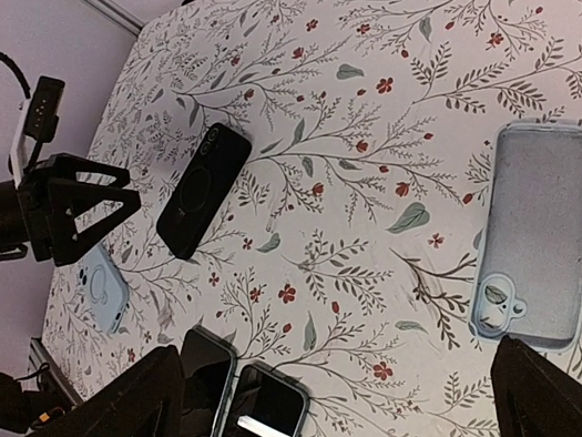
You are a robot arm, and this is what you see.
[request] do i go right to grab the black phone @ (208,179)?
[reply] No
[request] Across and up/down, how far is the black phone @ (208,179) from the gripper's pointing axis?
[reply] Left 13.2 centimetres, then down 8.0 centimetres
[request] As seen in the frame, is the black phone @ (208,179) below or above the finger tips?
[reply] Above
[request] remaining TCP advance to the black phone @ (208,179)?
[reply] 29.1 centimetres
